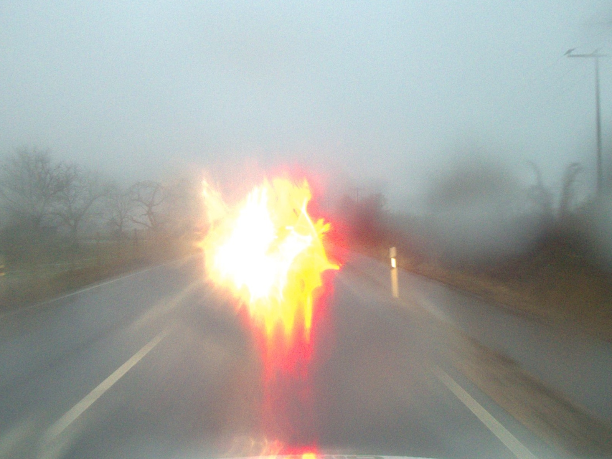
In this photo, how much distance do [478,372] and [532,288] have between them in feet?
29.9

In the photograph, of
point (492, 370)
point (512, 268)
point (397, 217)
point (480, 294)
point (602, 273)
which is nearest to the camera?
point (492, 370)

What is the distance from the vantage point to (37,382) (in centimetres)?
622

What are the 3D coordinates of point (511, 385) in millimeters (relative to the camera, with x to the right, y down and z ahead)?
(2158, 1562, 6529)

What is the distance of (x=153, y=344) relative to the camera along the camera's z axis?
7810 mm

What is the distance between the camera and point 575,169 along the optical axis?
54.5 feet

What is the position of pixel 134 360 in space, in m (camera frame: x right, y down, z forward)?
(-1.91, 1.38, 6.87)

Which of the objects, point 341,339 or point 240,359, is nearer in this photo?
point 240,359

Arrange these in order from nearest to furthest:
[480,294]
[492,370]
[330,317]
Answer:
[492,370] < [330,317] < [480,294]

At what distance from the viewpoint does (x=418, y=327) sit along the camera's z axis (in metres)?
9.86

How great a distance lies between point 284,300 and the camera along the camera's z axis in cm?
2029

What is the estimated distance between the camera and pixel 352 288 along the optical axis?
50.3 feet

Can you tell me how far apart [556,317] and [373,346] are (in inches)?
212

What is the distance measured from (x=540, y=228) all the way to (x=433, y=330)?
9.33m

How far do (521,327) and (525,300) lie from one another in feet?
14.5

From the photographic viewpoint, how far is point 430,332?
9354 millimetres

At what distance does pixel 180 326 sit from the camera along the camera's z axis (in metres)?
9.54

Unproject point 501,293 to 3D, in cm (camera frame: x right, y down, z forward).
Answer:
(525, 162, 1667)

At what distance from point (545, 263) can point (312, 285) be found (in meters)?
7.39

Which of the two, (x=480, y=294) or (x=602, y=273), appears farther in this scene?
(x=480, y=294)

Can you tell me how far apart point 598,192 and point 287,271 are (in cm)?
949

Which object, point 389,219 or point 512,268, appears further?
point 389,219

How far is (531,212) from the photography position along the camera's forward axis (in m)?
19.3
